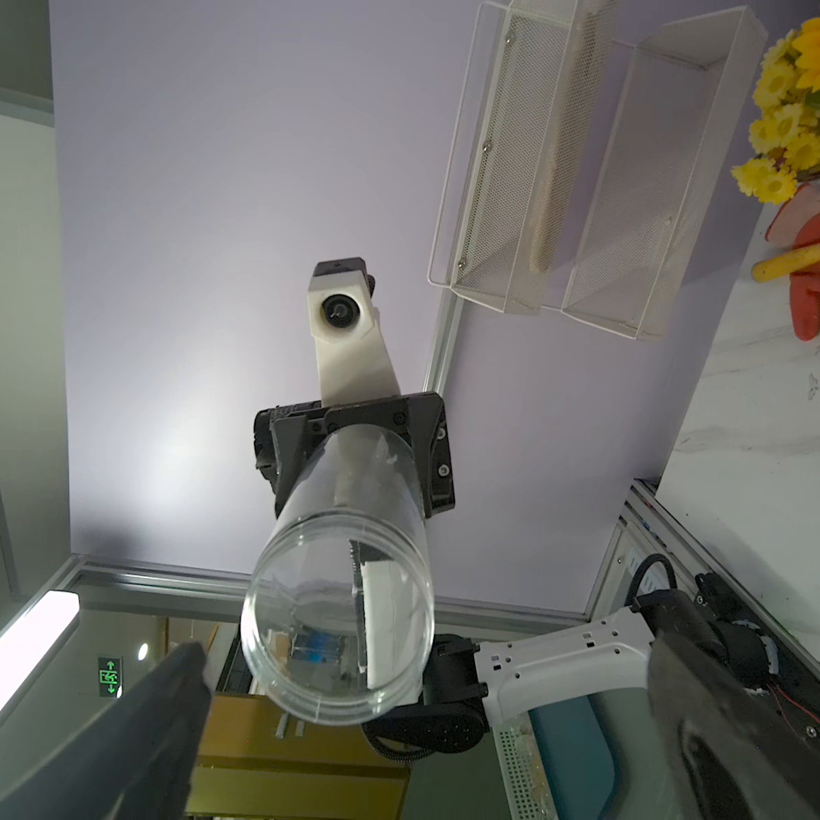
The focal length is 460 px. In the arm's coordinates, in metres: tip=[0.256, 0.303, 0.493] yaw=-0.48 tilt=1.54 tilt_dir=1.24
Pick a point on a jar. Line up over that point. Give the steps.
Jar: pixel (337, 624)
Spot straight below the gripper: right of the image
Offset right in the image ≈ -0.052 m
Offset up in the image ≈ 0.034 m
Image right, in the arm's axes = (cos(yaw), sin(yaw)) = (cos(-0.48), sin(-0.48)) = (0.887, -0.462)
Image up, in the arm's axes = (-sin(yaw), cos(yaw)) = (0.462, 0.887)
Move = offset right · image right + offset up · image up = -0.052 · (0.887, -0.462) + 0.034 · (0.462, 0.887) = (-0.030, 0.054) m
New position = tip + move = (0.256, 0.303) + (-0.030, 0.054) = (0.226, 0.357) m
Distance to move = √((-0.030)² + 0.054²) = 0.062 m
Lined up already (within 0.02 m)? 0.062 ≥ 0.02, so no
